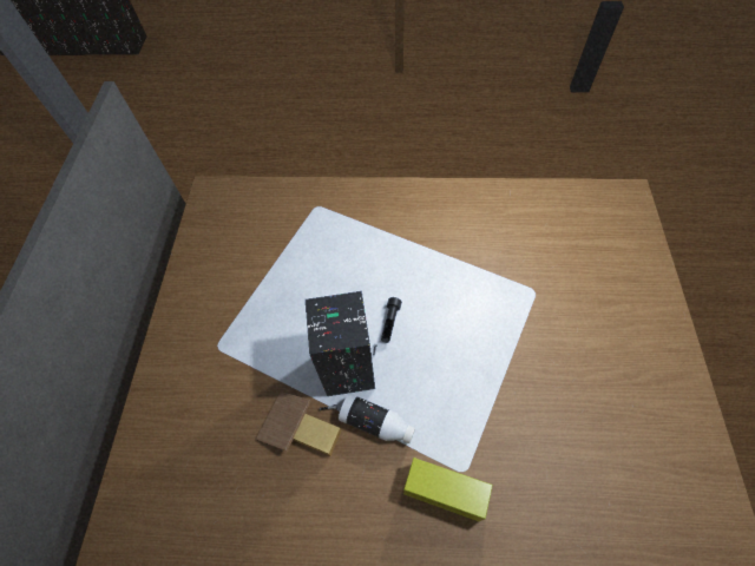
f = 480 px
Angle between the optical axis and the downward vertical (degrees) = 30
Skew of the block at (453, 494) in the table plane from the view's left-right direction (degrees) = 19
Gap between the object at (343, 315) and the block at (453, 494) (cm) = 15.5
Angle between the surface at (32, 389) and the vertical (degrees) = 0
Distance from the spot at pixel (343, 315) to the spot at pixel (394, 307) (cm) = 24.4
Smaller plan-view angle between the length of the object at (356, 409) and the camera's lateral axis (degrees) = 23
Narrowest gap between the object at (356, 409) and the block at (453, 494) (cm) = 3.1
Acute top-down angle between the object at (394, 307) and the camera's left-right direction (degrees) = 77
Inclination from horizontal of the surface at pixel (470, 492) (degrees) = 0
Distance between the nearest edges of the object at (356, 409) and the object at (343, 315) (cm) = 1.0
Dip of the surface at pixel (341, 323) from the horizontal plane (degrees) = 0
